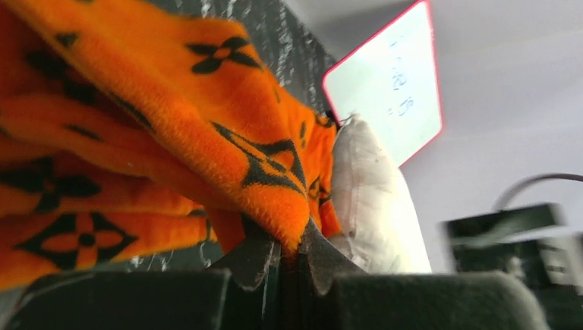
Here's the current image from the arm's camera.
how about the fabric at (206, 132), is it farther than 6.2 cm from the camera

yes

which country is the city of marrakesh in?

morocco

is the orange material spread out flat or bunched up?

bunched up in loose folds

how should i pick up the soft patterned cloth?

pinch a raised fold and lift gently

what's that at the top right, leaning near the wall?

it's a white board with a pinkish-red edge and some faint writing on it.

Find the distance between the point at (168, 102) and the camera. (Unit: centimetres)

12.0 cm

